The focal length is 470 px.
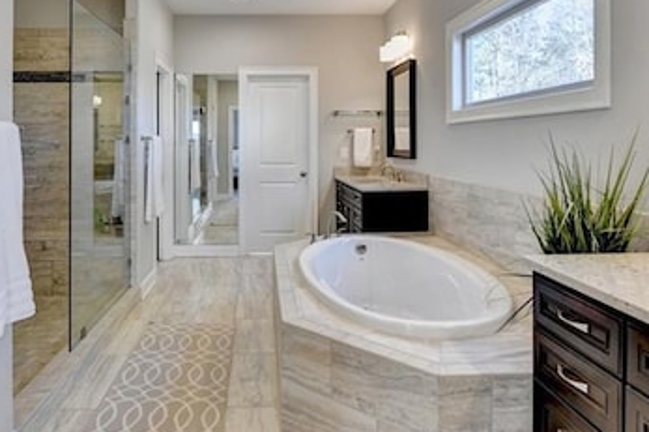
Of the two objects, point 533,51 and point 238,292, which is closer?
point 533,51

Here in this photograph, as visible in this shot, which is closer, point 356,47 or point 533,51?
point 533,51

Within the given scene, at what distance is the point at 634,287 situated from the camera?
1.24 metres

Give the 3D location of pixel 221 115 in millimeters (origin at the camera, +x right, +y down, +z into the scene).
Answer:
(-1348, -1340, 5854)

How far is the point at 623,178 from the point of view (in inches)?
69.8

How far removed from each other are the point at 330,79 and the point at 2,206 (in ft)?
12.8

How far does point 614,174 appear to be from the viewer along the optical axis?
6.15 ft

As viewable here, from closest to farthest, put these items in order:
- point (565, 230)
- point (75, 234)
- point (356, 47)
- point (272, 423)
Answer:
1. point (565, 230)
2. point (272, 423)
3. point (75, 234)
4. point (356, 47)

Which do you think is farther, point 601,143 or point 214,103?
point 214,103

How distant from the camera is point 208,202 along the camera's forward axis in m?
6.05

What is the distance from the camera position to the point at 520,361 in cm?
172

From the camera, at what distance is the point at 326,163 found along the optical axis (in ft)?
16.6

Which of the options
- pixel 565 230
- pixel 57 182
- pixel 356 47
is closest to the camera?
pixel 565 230

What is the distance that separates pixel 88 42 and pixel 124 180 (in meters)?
1.08

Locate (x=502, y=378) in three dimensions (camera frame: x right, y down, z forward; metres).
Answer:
(0.56, 0.51, 1.66)

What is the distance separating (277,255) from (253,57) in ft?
8.62

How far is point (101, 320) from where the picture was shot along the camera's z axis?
312cm

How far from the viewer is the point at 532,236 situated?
2.45 meters

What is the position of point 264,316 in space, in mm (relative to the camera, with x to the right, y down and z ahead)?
(-442, 681, 3440)

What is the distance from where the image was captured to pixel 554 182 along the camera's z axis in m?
2.19

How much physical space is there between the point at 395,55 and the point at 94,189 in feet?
9.08

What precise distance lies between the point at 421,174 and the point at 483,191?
3.48ft

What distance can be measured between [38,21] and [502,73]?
3673mm
